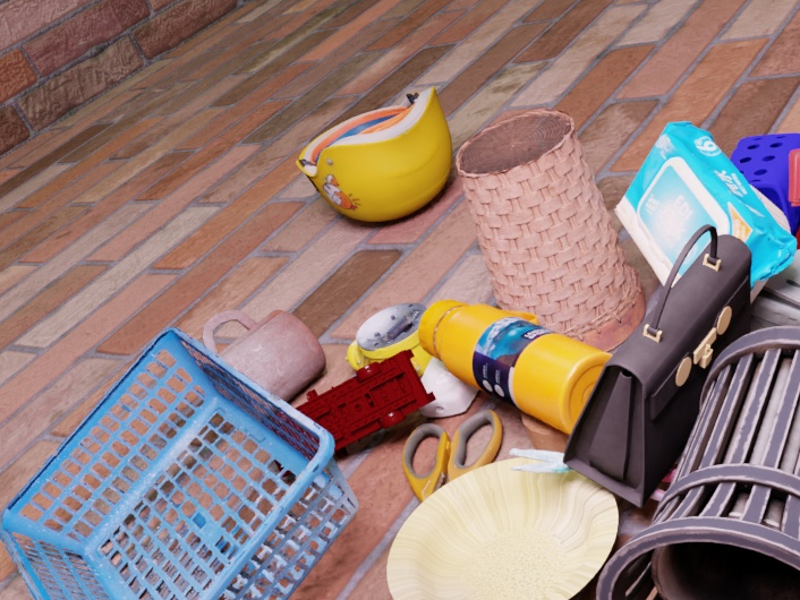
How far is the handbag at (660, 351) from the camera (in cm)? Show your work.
Opposite edges: (736, 238), (601, 486)
Physical size parallel to the image plane ≈ 20.9 cm
Size in pixels = sqrt((736 - 601)^2 + (486 - 238)^2) = 282 px
Focal length ≈ 1040 px
Distance = focal length * physical size / size in pixels = 1040 * 20.9 / 282 = 77.1 cm
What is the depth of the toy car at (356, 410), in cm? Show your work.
Opposite edges: (305, 415), (412, 354)
Physical size parallel to the image plane ≈ 11.9 cm
Size in pixels = sqrt((412 - 305)^2 + (415 - 354)^2) = 123 px
Distance = focal length * physical size / size in pixels = 1040 * 11.9 / 123 = 100.6 cm
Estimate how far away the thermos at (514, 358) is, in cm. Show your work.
Opposite edges: (425, 311), (590, 395)
Physical size parallel to the image plane ≈ 16.9 cm
Size in pixels = sqrt((590 - 425)^2 + (395 - 311)^2) = 185 px
Distance = focal length * physical size / size in pixels = 1040 * 16.9 / 185 = 95.0 cm
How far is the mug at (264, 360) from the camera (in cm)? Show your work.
Opposite edges: (221, 312), (317, 378)
Physical size parallel to the image plane ≈ 12.7 cm
Size in pixels = sqrt((317 - 221)^2 + (378 - 312)^2) = 116 px
Distance = focal length * physical size / size in pixels = 1040 * 12.7 / 116 = 113.9 cm
